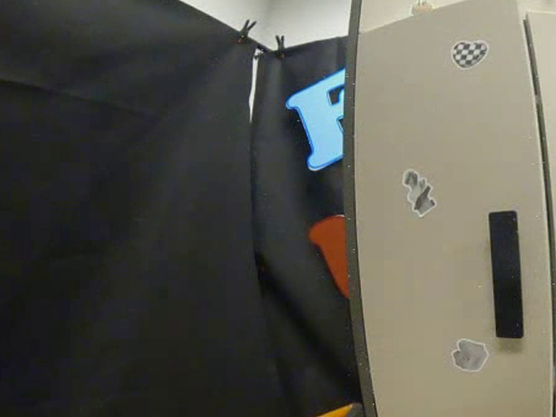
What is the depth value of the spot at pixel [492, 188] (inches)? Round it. 14 inches
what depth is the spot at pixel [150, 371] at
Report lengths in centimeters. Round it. 88 centimeters
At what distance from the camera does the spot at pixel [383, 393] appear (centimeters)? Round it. 44 centimeters
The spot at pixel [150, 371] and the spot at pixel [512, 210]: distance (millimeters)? 898 millimeters
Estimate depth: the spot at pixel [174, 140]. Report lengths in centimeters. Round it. 104 centimeters
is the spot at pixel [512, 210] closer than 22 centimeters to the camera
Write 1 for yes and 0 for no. 0
